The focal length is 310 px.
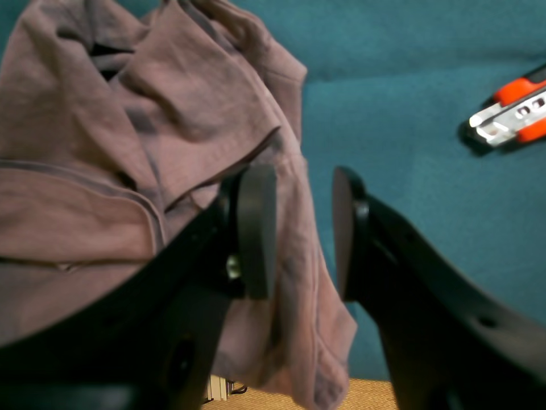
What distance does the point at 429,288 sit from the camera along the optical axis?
0.06 metres

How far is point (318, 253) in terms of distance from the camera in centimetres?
16.0

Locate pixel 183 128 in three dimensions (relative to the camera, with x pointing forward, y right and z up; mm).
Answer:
(176, -48, 42)

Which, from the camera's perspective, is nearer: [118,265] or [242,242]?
[242,242]

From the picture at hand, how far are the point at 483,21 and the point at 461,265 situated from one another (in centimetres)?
12.7

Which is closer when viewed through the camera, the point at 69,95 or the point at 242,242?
the point at 242,242

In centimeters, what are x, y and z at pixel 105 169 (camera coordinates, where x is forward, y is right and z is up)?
(19.0, -9.6, 2.1)

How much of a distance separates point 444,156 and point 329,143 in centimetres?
6.0

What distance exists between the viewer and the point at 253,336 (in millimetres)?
167

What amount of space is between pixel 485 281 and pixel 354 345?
77 millimetres

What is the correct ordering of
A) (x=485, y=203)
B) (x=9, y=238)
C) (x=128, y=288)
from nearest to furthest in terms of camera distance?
1. (x=128, y=288)
2. (x=485, y=203)
3. (x=9, y=238)

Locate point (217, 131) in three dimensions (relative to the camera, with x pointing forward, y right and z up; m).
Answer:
(0.169, -0.029, 0.039)

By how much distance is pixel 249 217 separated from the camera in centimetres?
8.4

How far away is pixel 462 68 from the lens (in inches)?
6.01

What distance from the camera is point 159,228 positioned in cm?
18.7

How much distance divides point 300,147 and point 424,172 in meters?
0.07

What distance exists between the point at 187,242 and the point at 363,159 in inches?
4.54

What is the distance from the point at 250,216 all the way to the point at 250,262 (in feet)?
0.04

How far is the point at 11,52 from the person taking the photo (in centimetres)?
14.9

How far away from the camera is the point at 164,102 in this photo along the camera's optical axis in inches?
6.76

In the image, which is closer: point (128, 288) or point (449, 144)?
point (128, 288)

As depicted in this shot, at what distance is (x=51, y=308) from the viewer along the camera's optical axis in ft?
0.69

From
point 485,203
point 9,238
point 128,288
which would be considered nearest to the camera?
point 128,288
